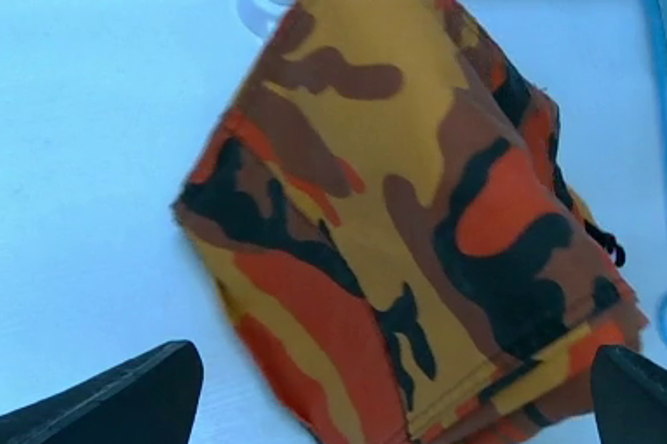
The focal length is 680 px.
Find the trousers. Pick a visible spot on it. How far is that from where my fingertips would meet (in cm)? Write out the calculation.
Where the fingertips would meet: pixel (396, 356), depth ≈ 14.9 cm
Trousers: pixel (394, 199), depth ≈ 29.9 cm
Forward = object depth − fingertip depth = 29.9 − 14.9 = 15.0 cm
Right of the fingertips ≈ -0.6 cm
Down from the fingertips ≈ -5.2 cm
Distance = √(forward² + right² + down²) = √(15.0² + (-0.6)² + (-5.2)²) = 15.9 cm
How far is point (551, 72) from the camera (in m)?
0.61
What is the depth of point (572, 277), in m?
0.25
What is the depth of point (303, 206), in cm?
34.8
